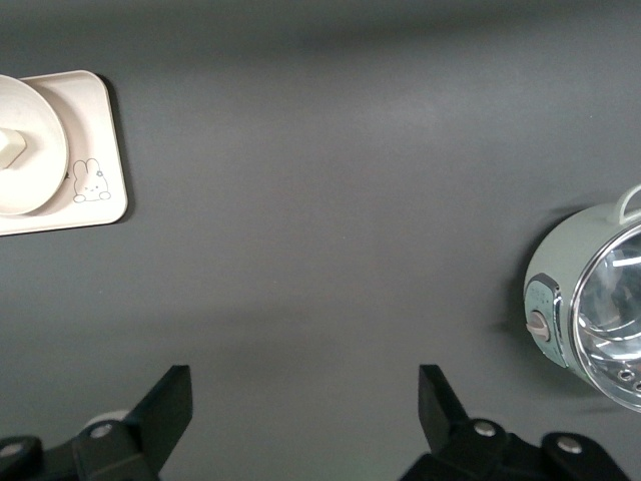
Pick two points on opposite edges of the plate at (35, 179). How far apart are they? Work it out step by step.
True size ≈ 17.9 cm
Edges: (34, 89), (34, 209)
Apparent size = 209 - 89 = 120 px
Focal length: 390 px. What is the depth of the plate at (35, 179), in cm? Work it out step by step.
Depth = focal length × true size / apparent size = 390 × 17.9 / 120 = 58.2 cm
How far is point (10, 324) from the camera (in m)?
0.63
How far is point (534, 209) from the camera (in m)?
0.56
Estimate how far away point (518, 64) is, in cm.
53.2
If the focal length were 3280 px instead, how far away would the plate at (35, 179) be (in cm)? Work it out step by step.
Depth = focal length × true size / apparent size = 3280 × 17.9 / 120 = 489.3 cm
